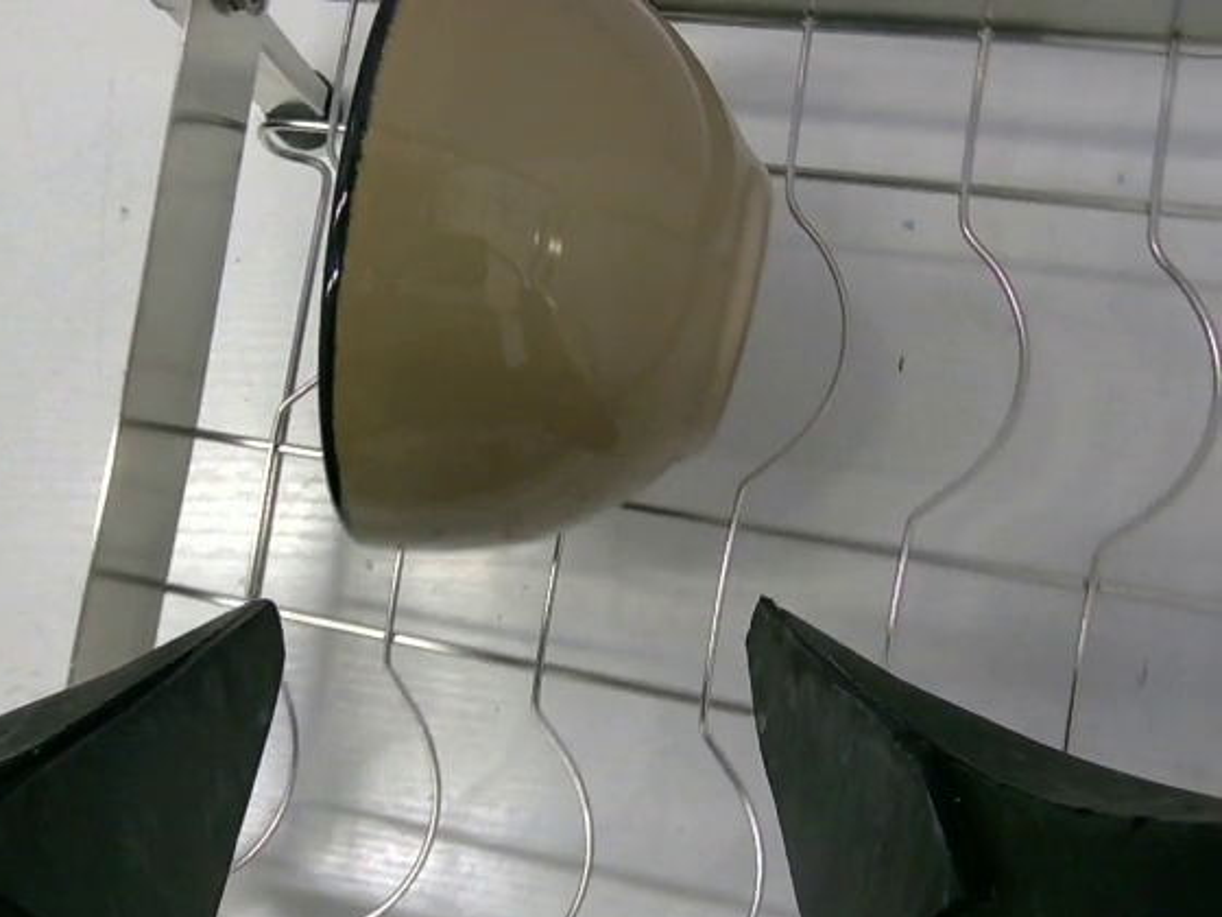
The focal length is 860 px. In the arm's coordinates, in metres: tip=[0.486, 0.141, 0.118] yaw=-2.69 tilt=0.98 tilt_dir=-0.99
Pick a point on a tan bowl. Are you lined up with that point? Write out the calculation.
Tan bowl: at (524, 260)
Spot straight below the gripper: (597, 615)
Offset right in the image ≈ 0.012 m (as if seen from straight overhead; perspective puts the point's pixel left of the landing spot)
Offset up in the image ≈ 0.050 m
Image right, in the arm's axes = (cos(yaw), sin(yaw)) = (cos(-2.69), sin(-2.69)) = (-0.900, -0.436)
Image up, in the arm's axes = (-sin(yaw), cos(yaw)) = (0.436, -0.900)
Move = offset right × image right + offset up × image up = 0.012 × (-0.900, -0.436) + 0.050 × (0.436, -0.900) = (0.011, -0.050) m
Target = tip + move = (0.486, 0.141) + (0.011, -0.050) = (0.497, 0.091) m
Length of the move = √(0.011² + (-0.050)²) = 0.051 m
Lined up (within 0.02 m)? 0.051 ≥ 0.02, so no
